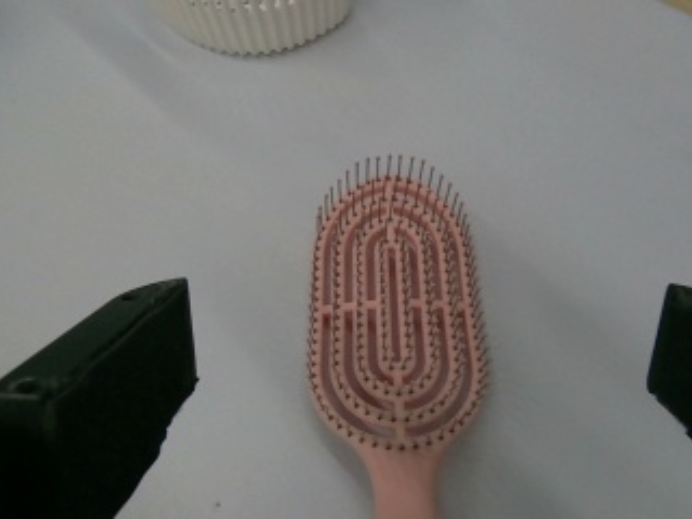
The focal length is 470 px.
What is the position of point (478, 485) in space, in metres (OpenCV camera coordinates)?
(0.050, 0.084, 0.172)

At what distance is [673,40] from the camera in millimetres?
272

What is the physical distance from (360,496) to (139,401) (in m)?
0.126

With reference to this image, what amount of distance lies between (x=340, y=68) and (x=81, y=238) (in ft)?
0.551

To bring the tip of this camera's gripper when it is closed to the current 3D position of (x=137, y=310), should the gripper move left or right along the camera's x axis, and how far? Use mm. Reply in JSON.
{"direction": "left", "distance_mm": 49}

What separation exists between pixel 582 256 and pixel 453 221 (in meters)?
0.063

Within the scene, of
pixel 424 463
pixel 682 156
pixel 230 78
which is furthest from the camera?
pixel 230 78

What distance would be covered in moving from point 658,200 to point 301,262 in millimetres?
177

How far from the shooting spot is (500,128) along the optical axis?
249mm

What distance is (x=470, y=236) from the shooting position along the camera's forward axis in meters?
0.217

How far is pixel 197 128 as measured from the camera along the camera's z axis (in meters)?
0.263

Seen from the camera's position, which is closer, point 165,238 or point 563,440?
point 563,440

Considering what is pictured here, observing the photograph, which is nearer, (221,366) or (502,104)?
(221,366)

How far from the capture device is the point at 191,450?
18.5cm

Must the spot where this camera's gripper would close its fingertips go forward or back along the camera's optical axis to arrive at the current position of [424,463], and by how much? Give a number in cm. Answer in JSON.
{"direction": "forward", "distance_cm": 4.8}

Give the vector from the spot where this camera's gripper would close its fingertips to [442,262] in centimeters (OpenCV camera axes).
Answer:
(2.7, -0.5, 9.1)

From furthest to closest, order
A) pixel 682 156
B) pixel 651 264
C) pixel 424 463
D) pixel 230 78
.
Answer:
pixel 230 78 → pixel 682 156 → pixel 651 264 → pixel 424 463

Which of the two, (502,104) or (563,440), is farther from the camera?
(502,104)

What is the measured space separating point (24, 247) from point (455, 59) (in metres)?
0.250

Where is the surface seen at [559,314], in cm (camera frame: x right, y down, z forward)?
(9.3, 2.4, 20.0)

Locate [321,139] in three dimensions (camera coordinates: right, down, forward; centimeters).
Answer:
(-1.3, -6.4, 25.3)

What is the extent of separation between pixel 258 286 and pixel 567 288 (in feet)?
0.456

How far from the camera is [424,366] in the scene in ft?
0.587

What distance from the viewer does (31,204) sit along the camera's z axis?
246 millimetres

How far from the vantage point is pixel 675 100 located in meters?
0.251

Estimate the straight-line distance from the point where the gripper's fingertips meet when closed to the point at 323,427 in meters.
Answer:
0.098

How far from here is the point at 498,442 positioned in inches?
7.02
